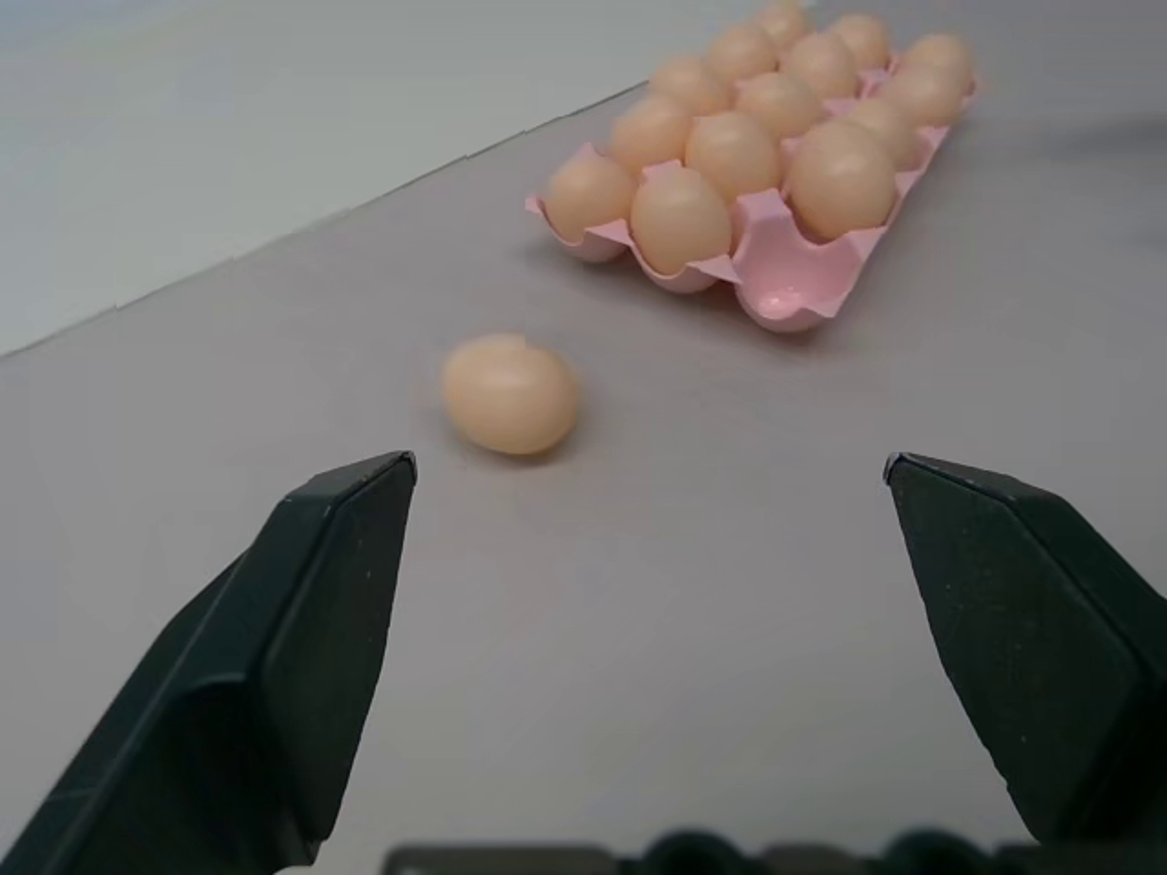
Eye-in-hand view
From the viewpoint of this photo, the egg seen at (x=682, y=226) is 26.6 cm away.
The width of the egg seen at (x=682, y=226) is 3.7 cm.
